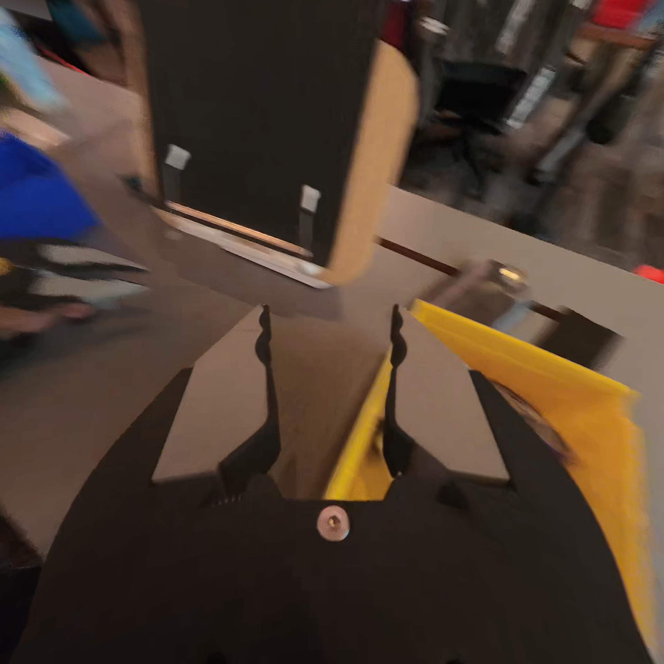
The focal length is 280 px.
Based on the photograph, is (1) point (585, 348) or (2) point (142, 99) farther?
(1) point (585, 348)

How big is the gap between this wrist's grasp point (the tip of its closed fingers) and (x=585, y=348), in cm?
44.3

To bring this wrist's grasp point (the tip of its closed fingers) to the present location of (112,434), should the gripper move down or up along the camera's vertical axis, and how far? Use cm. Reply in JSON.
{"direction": "down", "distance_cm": 13.8}

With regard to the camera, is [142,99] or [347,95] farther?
[142,99]

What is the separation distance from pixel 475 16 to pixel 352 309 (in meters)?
1.572

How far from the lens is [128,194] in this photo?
0.568m

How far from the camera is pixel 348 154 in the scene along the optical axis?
29.9cm

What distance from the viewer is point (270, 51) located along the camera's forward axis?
285 millimetres

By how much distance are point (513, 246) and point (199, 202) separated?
0.531 metres

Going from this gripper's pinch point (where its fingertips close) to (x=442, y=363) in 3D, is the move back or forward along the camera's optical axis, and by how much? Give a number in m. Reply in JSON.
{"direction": "back", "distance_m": 0.059}

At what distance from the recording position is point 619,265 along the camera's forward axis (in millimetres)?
1541

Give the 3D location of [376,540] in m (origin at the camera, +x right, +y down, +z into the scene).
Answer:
(0.008, 0.036, 0.047)

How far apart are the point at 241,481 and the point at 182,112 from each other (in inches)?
17.20

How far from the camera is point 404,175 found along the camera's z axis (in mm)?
1916

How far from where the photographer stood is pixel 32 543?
11.11 inches

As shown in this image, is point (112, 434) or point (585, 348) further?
point (585, 348)

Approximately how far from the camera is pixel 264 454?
7.1cm

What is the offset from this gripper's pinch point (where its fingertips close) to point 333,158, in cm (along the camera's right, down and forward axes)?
(0.2, -17.5, 15.2)

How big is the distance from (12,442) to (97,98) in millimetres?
949

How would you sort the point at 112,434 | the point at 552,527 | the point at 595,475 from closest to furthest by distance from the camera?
the point at 552,527 → the point at 595,475 → the point at 112,434

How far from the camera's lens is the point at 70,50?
155.3 cm

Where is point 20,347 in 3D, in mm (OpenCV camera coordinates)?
(-427, 21, 382)

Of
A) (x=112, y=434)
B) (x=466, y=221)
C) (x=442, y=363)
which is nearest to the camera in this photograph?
(x=442, y=363)

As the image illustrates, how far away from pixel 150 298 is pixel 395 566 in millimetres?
502

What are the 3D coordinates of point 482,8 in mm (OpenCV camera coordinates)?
(613, -1315, 1131)

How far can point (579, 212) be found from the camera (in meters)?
1.770

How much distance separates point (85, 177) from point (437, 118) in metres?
1.734
